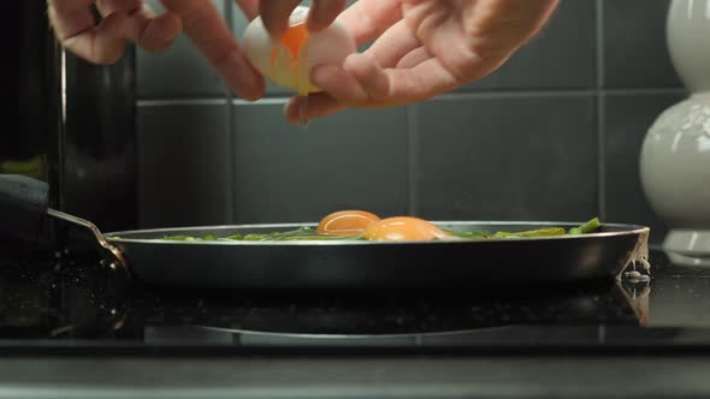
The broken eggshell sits 627 mm from the camera.
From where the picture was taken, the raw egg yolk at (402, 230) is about 613 mm away.
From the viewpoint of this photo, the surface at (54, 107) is 820 mm away.
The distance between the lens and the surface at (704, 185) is 805 mm.
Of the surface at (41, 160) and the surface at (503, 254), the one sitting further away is the surface at (41, 160).
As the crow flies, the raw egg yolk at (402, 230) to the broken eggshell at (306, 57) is 95 mm.
